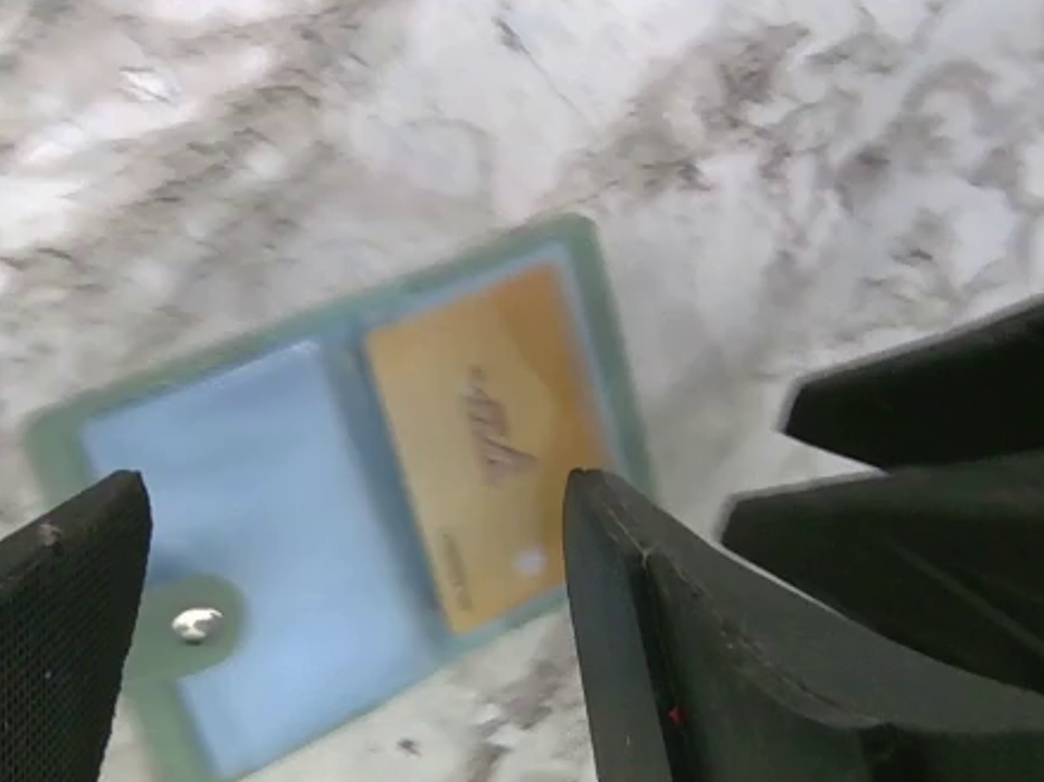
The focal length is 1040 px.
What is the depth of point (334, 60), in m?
0.261
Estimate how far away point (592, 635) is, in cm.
12.8
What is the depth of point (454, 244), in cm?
27.8
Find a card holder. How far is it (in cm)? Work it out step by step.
Position in the image: (356, 447)
Endpoints: (300, 317), (439, 667)
Size in the image = √((439 − 300)² + (667 − 317)²) = 377 px
True size ≈ 10.1 cm
Depth = focal length × true size ÷ size in the image = 1040 × 10.1 ÷ 377 = 27.9 cm
